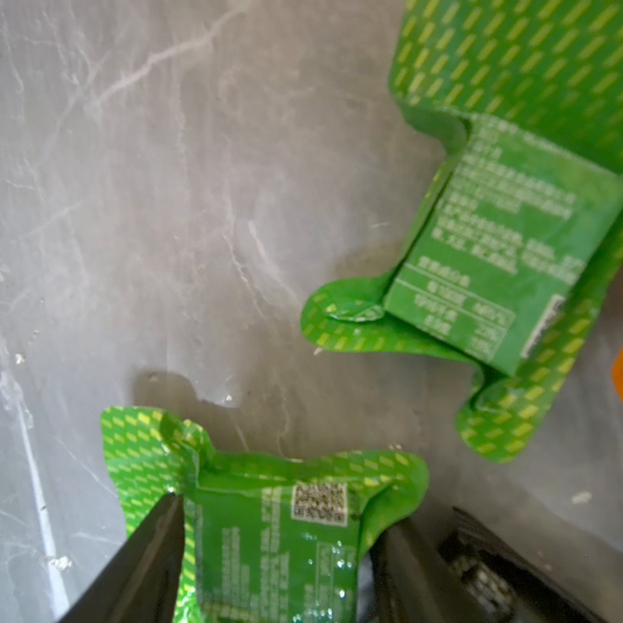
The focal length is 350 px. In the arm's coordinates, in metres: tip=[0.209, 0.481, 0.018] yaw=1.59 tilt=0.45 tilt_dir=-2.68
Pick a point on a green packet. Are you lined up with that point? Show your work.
Green packet: pixel (282, 520)
Spot straight below the gripper: (268, 512)
Offset right in the image ≈ 0.007 m
Offset up in the image ≈ 0.011 m (as if seen from straight overhead; perspective puts the point's pixel below the landing spot)
Image right, in the arm's axes = (cos(yaw), sin(yaw)) = (cos(1.59), sin(1.59)) = (-0.019, 1.000)
Image up, in the arm's axes = (-sin(yaw), cos(yaw)) = (-1.000, -0.019)
Move = offset right × image right + offset up × image up = 0.007 × (-0.019, 1.000) + 0.011 × (-1.000, -0.019) = (-0.011, 0.007) m
New position = tip + move = (0.209, 0.481) + (-0.011, 0.007) = (0.198, 0.488) m
Distance to move = √((-0.011)² + 0.007²) = 0.013 m
Lined up (within 0.02 m)? 0.013 < 0.02, so yes
